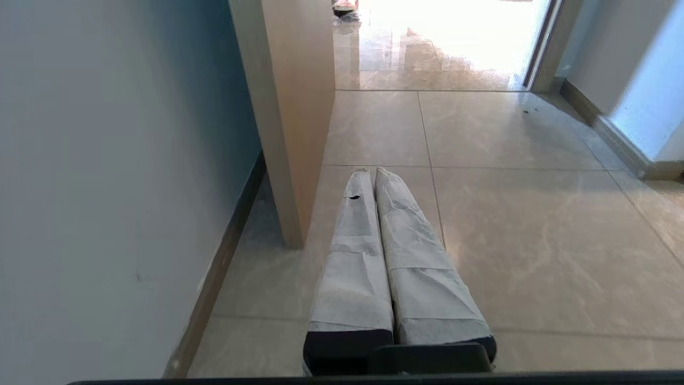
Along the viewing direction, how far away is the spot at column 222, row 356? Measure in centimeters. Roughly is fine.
76 cm.
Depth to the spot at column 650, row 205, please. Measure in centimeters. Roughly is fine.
107 cm.
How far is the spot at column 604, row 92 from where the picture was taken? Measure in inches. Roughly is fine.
53 in.
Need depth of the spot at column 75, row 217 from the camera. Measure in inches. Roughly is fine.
18 in.
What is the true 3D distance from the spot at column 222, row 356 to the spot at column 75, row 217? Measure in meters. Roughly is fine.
0.45 m.
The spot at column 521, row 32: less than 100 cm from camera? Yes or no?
No.
